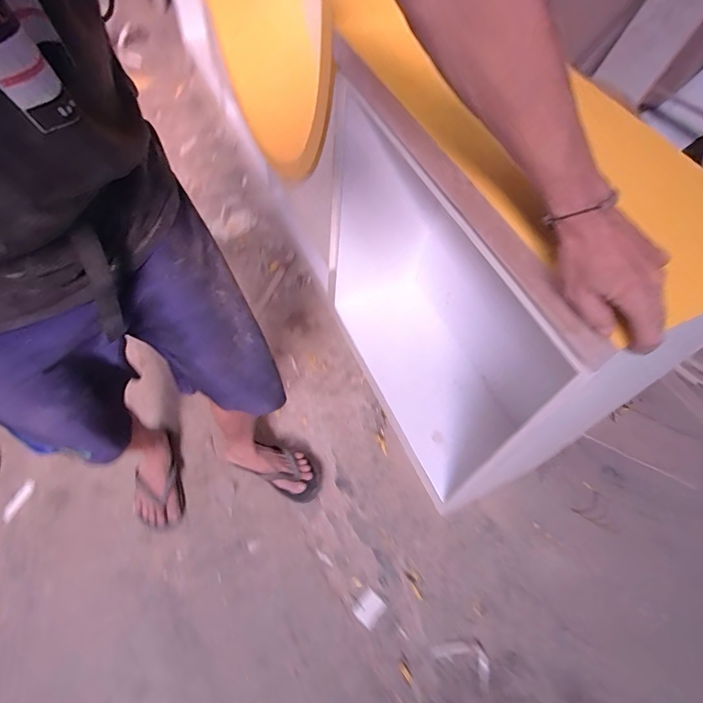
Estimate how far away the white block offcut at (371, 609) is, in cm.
103.5
